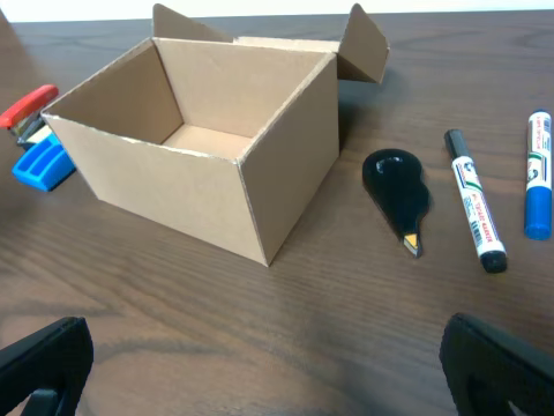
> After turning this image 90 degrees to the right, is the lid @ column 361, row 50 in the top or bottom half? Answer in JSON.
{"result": "bottom"}
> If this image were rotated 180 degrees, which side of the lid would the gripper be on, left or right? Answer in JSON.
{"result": "right"}
